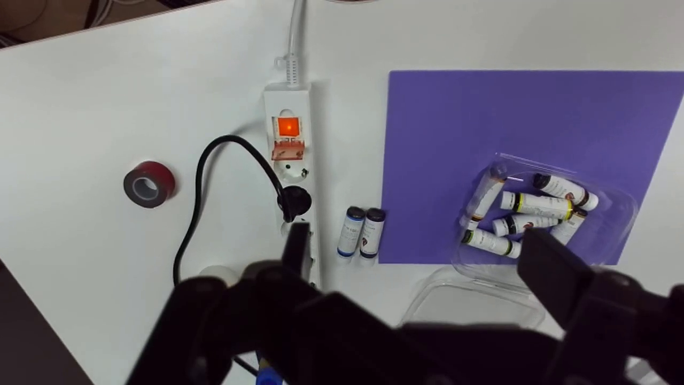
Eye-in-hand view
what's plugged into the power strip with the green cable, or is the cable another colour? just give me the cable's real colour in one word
black
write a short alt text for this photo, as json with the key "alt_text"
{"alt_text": "a white table seen from above, with small bottles, a purple sheet and a power strip, and a dark gripper at the bottom"}
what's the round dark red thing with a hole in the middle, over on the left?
a roll of tape
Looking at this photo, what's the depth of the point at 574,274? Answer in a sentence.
The point at 574,274 sits about 0.13 m away.
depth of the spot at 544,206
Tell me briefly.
Maybe 0.46 m.
